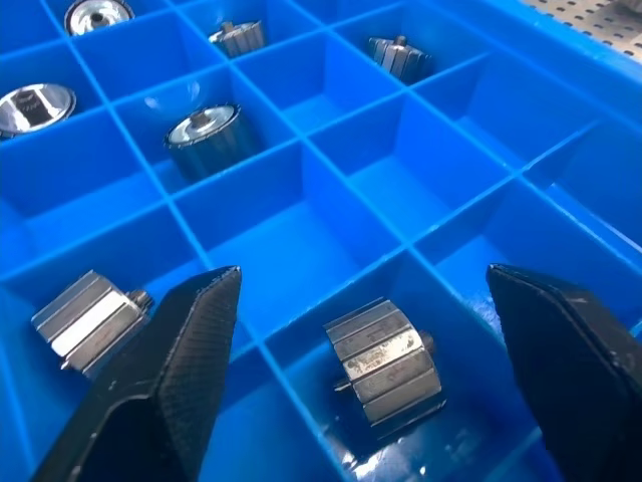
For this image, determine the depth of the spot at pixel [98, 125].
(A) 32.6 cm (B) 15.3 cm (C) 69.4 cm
(B)
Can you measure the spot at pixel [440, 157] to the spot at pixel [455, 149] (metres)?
0.009 m
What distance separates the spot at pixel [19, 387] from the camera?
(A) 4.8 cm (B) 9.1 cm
(B)
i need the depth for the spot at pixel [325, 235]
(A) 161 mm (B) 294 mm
(A)
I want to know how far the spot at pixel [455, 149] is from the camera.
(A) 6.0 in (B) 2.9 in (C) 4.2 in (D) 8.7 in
(A)
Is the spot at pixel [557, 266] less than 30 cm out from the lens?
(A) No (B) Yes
(B)
